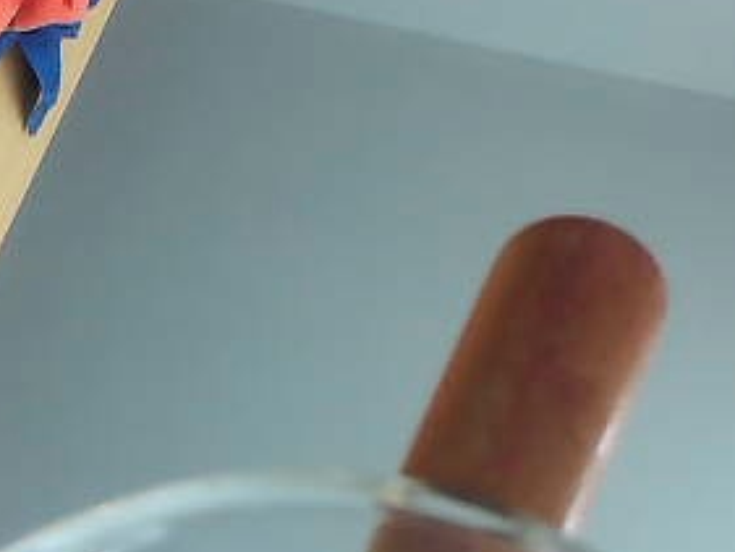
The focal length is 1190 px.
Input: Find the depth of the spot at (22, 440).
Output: 1.86 m
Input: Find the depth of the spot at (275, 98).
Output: 2.43 m
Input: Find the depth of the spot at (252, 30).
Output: 2.56 m
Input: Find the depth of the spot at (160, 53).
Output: 2.49 m
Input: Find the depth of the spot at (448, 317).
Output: 2.11 m
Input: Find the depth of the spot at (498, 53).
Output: 2.61 m
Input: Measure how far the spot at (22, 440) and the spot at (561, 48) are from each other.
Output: 1.39 m
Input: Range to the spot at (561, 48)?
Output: 2.56 m
